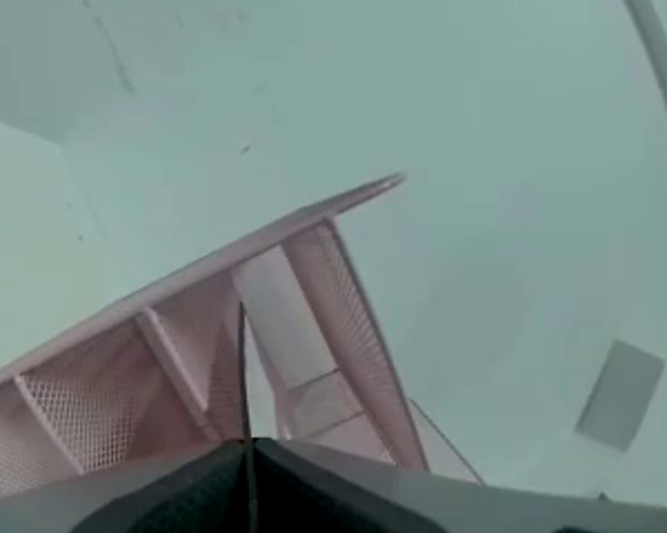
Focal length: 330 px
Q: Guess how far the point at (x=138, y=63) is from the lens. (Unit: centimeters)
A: 40.3 centimeters.
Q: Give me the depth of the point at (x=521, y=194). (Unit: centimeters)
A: 59.6 centimeters.
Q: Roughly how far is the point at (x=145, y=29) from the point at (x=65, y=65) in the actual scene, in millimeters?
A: 138 millimeters.
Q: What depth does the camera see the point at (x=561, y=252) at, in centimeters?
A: 63.9 centimeters.
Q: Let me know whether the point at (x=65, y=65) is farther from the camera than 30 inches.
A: No.
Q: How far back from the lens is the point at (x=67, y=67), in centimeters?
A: 37.1 centimeters.
